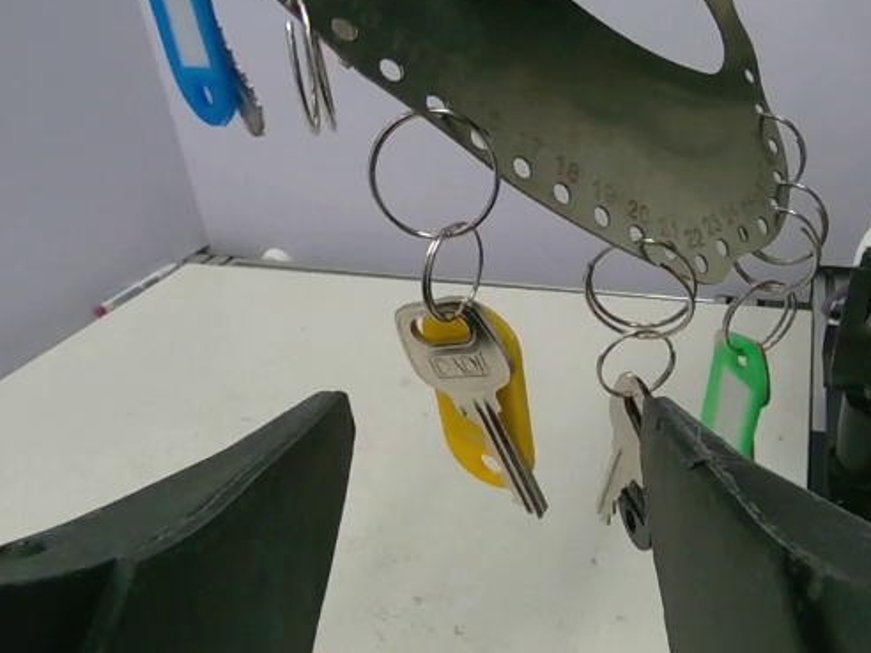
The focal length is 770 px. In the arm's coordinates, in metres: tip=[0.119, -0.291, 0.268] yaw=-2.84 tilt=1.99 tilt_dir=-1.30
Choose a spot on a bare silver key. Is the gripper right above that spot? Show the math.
Bare silver key: at (464, 367)
Going straight down, the gripper lands at: (493, 409)
Gap right in the picture ≈ -0.005 m
Gap up in the picture ≈ 0.001 m
Picture right, in the arm's axes = (cos(yaw), sin(yaw)) = (cos(-2.84), sin(-2.84)) = (-0.955, -0.297)
Picture up, in the arm's axes = (-sin(yaw), cos(yaw)) = (0.297, -0.955)
Move = gap right × picture right + gap up × picture up = -0.005 × (-0.955, -0.297) + 0.001 × (0.297, -0.955) = (0.005, 0.001) m
New position = tip + move = (0.119, -0.291) + (0.005, 0.001) = (0.124, -0.290) m
Distance to move = √(0.005² + 0.001²) = 0.005 m
Lined up (within 0.02 m)? 0.005 < 0.02, so yes
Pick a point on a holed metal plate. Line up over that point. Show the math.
Holed metal plate: at (636, 140)
Going straight down, the gripper lands at: (493, 409)
Gap right in the picture ≈ 0.031 m
Gap up in the picture ≈ 0.027 m
Picture right, in the arm's axes = (cos(yaw), sin(yaw)) = (cos(-2.84), sin(-2.84)) = (-0.955, -0.297)
Picture up, in the arm's axes = (-sin(yaw), cos(yaw)) = (0.297, -0.955)
Move = gap right × picture right + gap up × picture up = 0.031 × (-0.955, -0.297) + 0.027 × (0.297, -0.955) = (-0.022, -0.035) m
New position = tip + move = (0.119, -0.291) + (-0.022, -0.035) = (0.097, -0.326) m
Distance to move = √((-0.022)² + (-0.035)²) = 0.041 m
Already lined up (within 0.02 m)? 0.041 ≥ 0.02, so no
